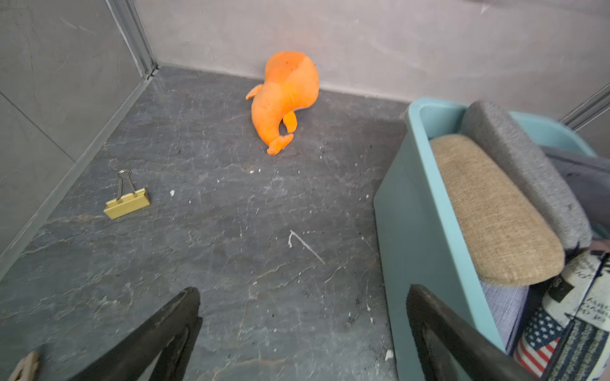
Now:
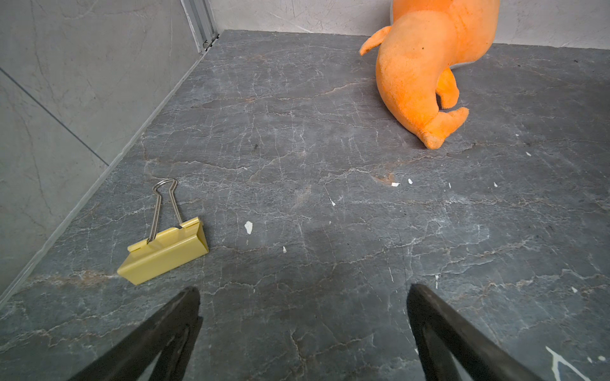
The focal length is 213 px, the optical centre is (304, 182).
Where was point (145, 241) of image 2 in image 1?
[115, 199]
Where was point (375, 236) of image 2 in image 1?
[235, 194]
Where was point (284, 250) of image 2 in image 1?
[189, 202]
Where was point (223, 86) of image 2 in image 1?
[160, 112]
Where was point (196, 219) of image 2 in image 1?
[143, 189]
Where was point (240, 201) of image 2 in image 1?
[168, 180]
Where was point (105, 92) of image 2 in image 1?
[73, 114]
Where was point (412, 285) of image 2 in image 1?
[246, 213]
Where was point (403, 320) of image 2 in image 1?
[238, 225]
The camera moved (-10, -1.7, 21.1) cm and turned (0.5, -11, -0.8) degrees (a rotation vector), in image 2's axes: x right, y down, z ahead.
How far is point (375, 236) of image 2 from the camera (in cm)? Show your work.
In image 1: (235, 194)
Lens distortion: small
Corrected for the turn = (235, 194) rotated by (-0.5, 11, 0.8) degrees = (278, 195)
Parallax in x = 278 - 375 = -97 px
Pixels from centre = 278 - 304 = -26 px
Depth = (focal length * move right - pixels from centre * move ahead) / parallax = (213 * (-10) - (-26) * 21.1) / (-97) = (-2130 - (-548.6)) / (-97) = -1581.4 / (-97) = 16.3 cm
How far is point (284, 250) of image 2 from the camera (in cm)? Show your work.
In image 1: (189, 202)
Lens distortion: small
Corrected for the turn = (189, 202) rotated by (-0.5, 11, 0.8) degrees = (237, 201)
Parallax in y = 201 - 250 = -49 px
Pixels from centre = 201 - 182 = 19 px
Depth = (focal length * move down - pixels from centre * move ahead) / parallax = (213 * (-1.7) - 19 * 21.1) / (-49) = (-362.1 - 400.9) / (-49) = -763 / (-49) = 15.6 cm
